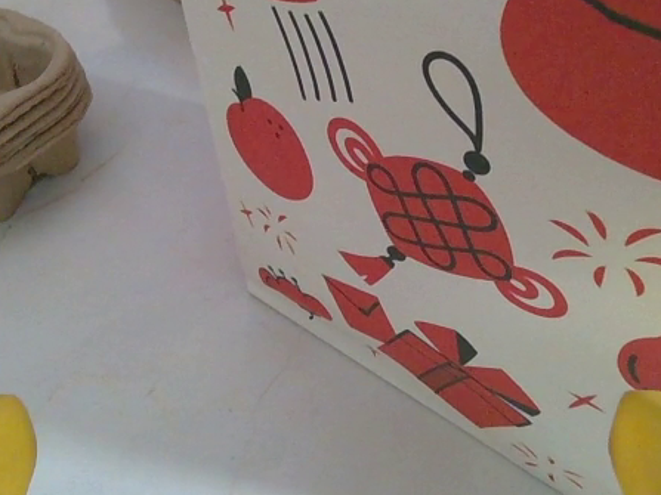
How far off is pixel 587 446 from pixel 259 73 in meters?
0.142

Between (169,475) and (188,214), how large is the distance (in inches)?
5.00

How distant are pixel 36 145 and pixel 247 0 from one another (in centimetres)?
18.1

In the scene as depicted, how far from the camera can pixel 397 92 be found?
0.392ft

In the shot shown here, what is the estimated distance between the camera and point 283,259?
21.5 cm

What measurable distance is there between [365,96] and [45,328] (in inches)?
7.96

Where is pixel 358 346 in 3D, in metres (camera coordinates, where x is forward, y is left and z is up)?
(0.229, -0.011, -0.038)

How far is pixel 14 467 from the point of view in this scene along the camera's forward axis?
9.1 cm

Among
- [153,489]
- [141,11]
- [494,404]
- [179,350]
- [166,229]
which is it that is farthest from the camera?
[141,11]

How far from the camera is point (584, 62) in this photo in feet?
0.294

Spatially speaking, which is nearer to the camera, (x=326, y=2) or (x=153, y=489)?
(x=326, y=2)

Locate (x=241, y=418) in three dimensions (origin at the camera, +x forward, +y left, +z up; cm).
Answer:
(23.2, 3.5, -6.7)

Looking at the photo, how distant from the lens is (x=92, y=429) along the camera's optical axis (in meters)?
0.231

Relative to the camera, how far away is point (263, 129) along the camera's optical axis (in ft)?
0.531

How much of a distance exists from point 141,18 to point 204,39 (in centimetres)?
30.1

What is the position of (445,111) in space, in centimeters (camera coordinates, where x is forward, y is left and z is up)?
(11.4, -2.3, 2.7)

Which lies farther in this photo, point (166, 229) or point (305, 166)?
point (166, 229)

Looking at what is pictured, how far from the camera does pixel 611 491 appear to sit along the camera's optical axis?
18.5 cm

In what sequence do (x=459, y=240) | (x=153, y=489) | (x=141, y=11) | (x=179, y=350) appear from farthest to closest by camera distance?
(x=141, y=11) > (x=179, y=350) > (x=153, y=489) > (x=459, y=240)

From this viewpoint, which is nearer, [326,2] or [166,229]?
[326,2]

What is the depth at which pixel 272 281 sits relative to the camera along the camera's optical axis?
23.7 cm

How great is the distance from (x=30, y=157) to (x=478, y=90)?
0.233 metres

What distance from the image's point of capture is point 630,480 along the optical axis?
93 mm
